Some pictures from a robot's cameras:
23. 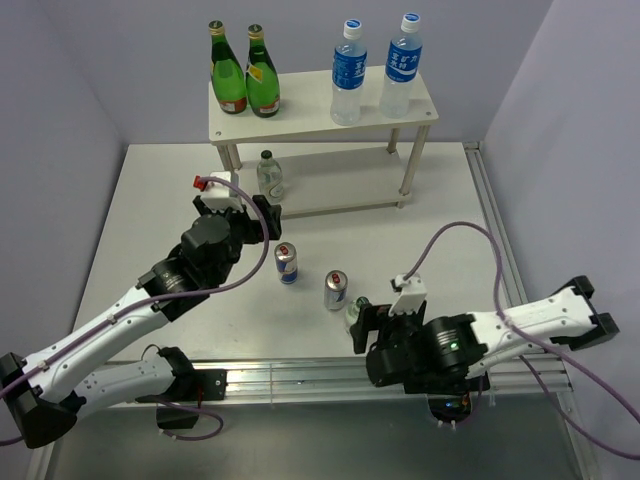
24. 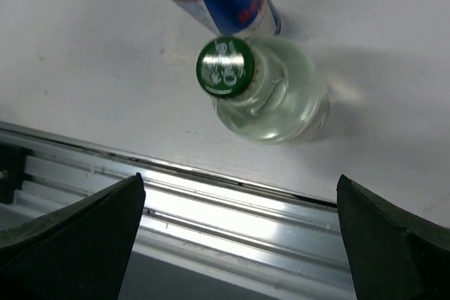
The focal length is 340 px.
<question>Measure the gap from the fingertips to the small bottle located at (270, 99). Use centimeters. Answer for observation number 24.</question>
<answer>4.4 cm</answer>
